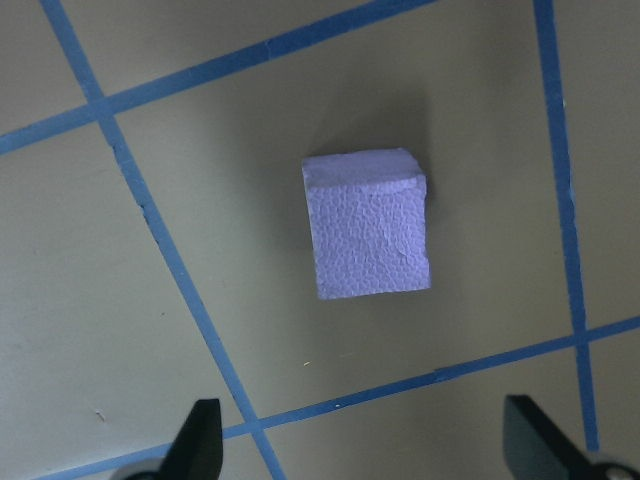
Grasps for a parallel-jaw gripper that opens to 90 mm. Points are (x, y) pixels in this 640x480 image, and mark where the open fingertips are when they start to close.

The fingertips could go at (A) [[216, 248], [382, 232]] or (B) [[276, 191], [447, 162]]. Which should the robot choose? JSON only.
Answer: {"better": "B", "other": "finger_hits_object"}

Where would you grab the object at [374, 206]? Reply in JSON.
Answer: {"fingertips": [[291, 227], [435, 210]]}

